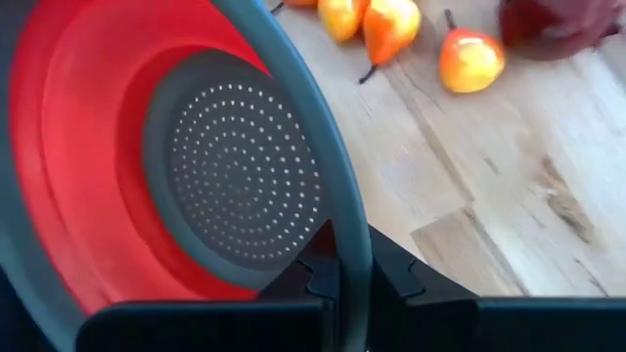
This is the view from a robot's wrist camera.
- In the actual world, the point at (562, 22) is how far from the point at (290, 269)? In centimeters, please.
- 15.1 centimeters
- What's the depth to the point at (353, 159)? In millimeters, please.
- 211 millimeters
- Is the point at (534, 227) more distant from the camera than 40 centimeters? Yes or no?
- No
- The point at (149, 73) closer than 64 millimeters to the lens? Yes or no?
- No
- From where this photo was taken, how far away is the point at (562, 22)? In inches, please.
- 5.2 inches
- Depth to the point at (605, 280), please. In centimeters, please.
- 17.0 centimeters
